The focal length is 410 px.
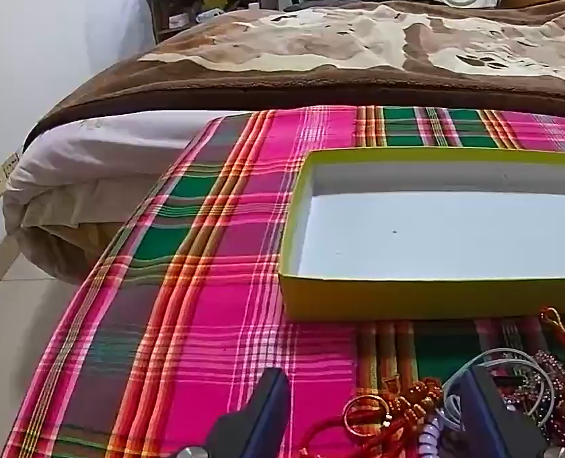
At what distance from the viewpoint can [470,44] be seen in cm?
101.4

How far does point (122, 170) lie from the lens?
0.627m

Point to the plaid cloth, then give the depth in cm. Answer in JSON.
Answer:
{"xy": [178, 346], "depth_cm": 22.6}

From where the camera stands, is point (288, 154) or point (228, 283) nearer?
point (228, 283)

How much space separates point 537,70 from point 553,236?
794 mm

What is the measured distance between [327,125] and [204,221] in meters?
0.193

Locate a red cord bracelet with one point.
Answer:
[353,440]

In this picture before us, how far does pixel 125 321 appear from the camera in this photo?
24.7 centimetres

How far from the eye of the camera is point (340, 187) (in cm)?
33.1

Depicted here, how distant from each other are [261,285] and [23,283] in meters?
1.331

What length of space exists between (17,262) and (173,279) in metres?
1.407

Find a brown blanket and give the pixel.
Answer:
(413, 57)

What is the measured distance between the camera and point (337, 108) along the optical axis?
0.473 meters

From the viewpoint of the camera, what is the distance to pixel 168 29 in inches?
89.69

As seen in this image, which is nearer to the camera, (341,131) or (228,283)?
(228,283)

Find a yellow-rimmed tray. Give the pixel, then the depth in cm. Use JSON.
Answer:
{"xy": [487, 295], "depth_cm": 19.3}

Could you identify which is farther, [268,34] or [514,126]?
[268,34]

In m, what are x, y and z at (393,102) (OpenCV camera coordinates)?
(0.156, -0.190, 0.576)

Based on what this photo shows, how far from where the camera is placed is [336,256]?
265 mm

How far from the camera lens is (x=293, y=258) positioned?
0.813ft

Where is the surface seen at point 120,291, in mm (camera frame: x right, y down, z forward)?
(-114, 40, 270)
